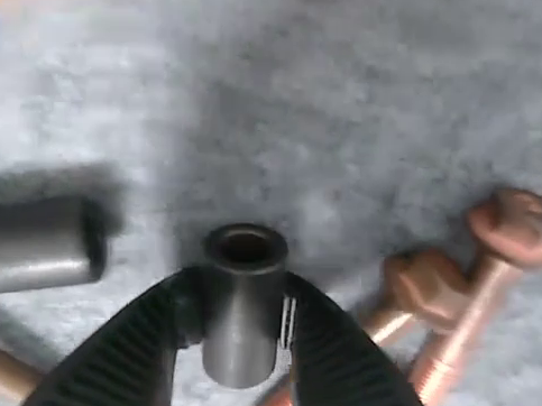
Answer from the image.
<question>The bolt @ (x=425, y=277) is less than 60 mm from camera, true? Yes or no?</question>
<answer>no</answer>
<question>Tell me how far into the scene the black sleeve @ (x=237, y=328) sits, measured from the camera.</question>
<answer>Roughly 105 mm from the viewpoint.</answer>
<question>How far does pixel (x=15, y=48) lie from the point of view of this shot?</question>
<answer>It's about 94 mm away.</answer>
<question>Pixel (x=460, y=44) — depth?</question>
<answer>About 96 mm.</answer>
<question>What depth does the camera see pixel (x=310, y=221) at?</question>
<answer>Roughly 114 mm from the viewpoint.</answer>
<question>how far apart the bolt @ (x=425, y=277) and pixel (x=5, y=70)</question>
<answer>Looks like 95 mm.</answer>
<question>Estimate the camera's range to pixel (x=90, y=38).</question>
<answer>Around 93 mm.</answer>
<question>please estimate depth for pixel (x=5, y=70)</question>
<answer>96 mm, roughly.</answer>
